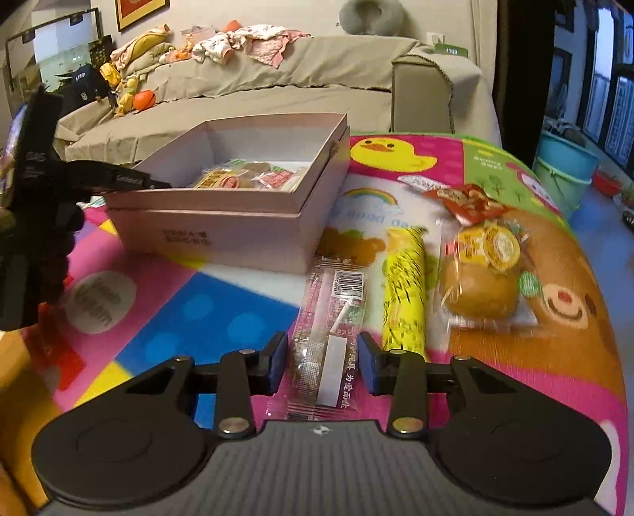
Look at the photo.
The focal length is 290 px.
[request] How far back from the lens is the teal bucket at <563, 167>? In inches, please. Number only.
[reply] 35
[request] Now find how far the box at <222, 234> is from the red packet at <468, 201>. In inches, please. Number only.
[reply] 8
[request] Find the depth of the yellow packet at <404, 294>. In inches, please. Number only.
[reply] 7
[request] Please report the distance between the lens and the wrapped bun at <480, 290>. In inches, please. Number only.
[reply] 6
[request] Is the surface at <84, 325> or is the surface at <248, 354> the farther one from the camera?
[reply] surface at <84, 325>
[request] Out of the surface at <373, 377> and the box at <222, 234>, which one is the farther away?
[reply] box at <222, 234>
